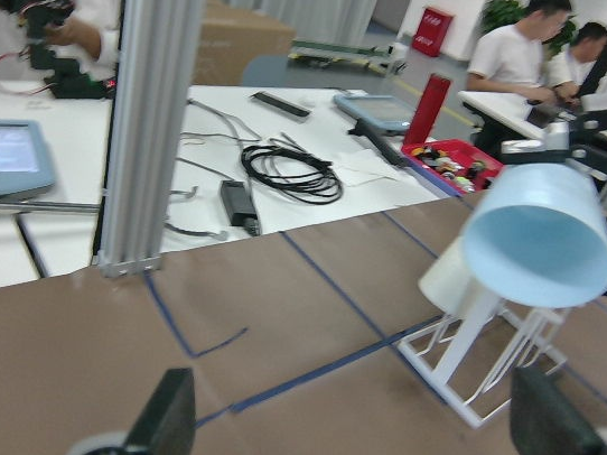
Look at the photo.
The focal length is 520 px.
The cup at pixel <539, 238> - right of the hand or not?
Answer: Yes
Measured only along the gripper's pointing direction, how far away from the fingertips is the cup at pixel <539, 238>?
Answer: 22 cm along the approach axis.
